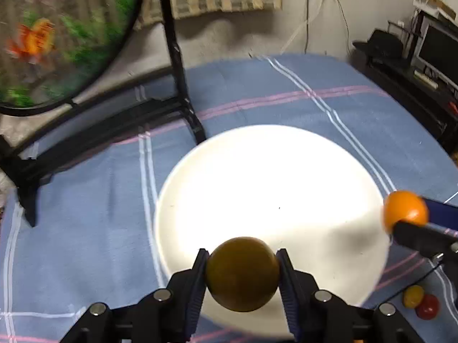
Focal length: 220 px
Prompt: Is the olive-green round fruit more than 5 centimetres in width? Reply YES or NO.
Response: NO

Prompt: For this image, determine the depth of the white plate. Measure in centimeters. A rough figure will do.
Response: Approx. 27 centimetres

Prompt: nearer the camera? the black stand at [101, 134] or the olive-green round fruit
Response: The olive-green round fruit

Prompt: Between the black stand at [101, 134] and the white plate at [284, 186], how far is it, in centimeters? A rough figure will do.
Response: Approx. 30 centimetres

